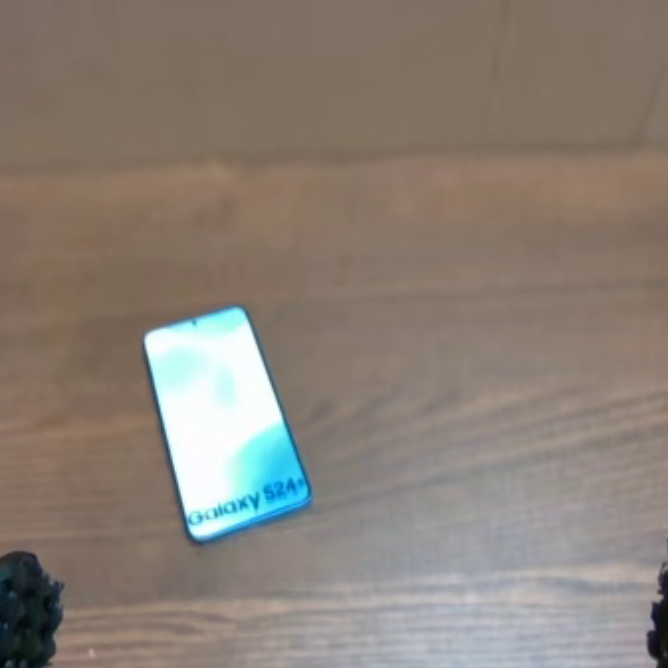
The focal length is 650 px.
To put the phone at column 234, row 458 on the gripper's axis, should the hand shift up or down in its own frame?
down
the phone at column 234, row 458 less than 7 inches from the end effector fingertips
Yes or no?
no
